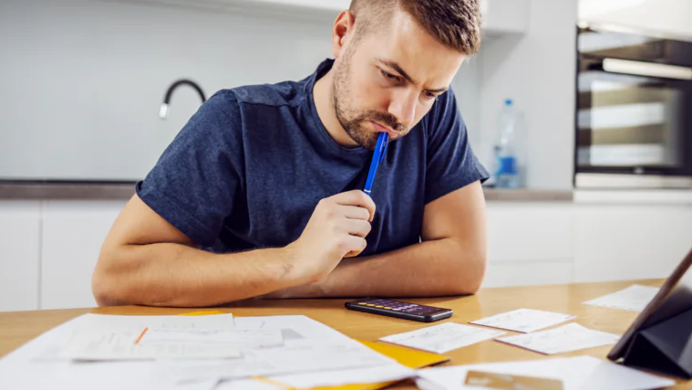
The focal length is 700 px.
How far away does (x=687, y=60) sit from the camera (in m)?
2.91

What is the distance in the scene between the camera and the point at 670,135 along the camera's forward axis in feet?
9.52

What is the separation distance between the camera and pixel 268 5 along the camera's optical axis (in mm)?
2589

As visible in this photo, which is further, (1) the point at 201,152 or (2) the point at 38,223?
(2) the point at 38,223

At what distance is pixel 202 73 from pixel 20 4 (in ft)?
2.20

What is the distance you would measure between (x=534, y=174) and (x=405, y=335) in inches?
90.1

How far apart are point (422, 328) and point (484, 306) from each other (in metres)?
0.21

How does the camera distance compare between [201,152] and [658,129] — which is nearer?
[201,152]

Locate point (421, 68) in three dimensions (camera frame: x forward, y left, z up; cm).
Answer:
(106, -12, 19)

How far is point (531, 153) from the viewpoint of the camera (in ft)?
9.80

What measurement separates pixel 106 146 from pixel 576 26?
1867 mm

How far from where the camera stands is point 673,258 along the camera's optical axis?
2.96m

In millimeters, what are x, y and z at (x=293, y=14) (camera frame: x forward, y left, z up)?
(2783, 212, 724)

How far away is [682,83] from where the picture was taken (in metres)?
2.89

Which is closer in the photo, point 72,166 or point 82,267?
point 82,267

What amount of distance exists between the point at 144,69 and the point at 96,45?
19 cm

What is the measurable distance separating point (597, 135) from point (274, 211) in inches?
75.4

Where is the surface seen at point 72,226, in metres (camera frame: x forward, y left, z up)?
(2.02, 0.78, -0.09)

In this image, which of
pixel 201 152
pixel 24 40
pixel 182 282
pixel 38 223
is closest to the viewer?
pixel 182 282

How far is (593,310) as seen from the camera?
40.2 inches

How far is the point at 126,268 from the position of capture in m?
1.05

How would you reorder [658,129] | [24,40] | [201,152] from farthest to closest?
[658,129] > [24,40] > [201,152]

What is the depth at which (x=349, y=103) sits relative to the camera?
3.82 feet
